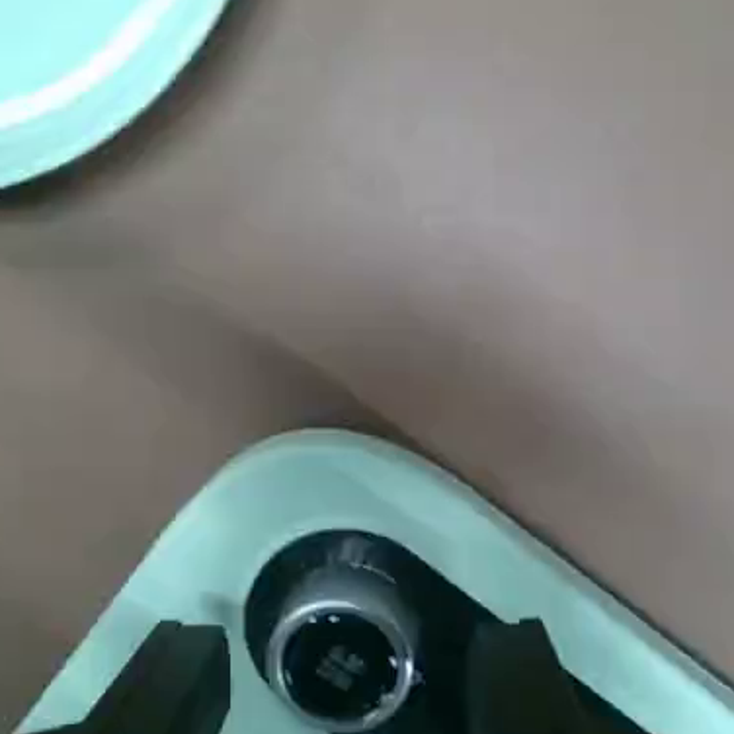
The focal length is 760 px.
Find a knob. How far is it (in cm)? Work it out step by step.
Pixel: (340, 656)
Opposite edges: (318, 727), (372, 568)
Span in pixels = sqrt((372 - 318)**2 + (727 - 568)**2) = 168 px
Physical span ~ 3.7 cm
Depth = focal length * physical span / span in pixels = 760 * 3.7 / 168 = 16.7 cm
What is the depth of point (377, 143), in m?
0.22
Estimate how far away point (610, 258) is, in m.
0.22
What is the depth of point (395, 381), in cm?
23.1
